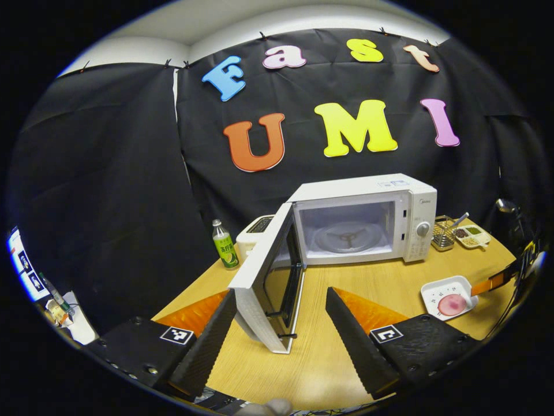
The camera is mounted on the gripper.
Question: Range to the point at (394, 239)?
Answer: About 43.3 centimetres.

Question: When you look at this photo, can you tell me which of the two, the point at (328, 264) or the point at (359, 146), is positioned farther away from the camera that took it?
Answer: The point at (359, 146).

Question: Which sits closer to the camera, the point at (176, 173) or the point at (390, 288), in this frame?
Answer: The point at (390, 288).

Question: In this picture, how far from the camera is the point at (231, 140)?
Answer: About 81.5 centimetres.

